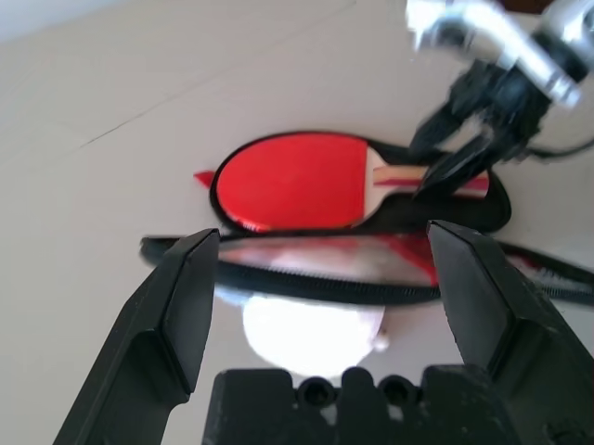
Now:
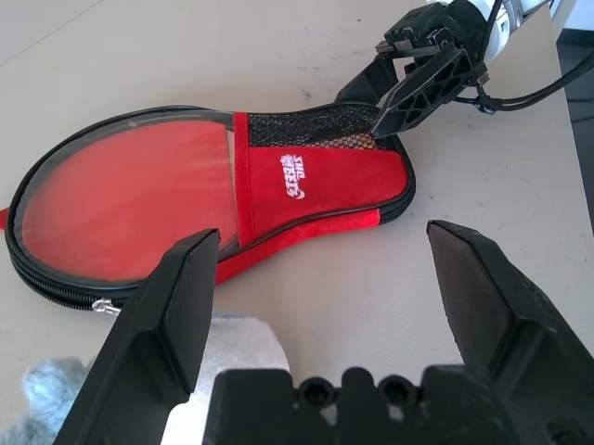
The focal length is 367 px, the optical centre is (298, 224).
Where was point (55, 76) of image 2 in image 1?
[237, 92]
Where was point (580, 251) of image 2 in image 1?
out of view
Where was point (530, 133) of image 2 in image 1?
out of view
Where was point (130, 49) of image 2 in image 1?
[294, 79]
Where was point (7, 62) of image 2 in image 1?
[207, 78]
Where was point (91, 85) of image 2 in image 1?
[261, 102]
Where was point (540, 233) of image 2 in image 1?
out of view
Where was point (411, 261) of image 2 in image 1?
hidden
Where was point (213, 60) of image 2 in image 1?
[358, 97]
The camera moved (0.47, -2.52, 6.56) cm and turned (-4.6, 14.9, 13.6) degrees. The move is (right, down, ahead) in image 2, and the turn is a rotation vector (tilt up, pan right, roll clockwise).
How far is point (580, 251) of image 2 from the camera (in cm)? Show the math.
Same point in image 1: out of view, so can't triangulate
Depth by eye ≈ 24.3 cm
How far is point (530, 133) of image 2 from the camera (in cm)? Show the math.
Same point in image 1: out of view, so can't triangulate
Depth by eye ≈ 32.3 cm
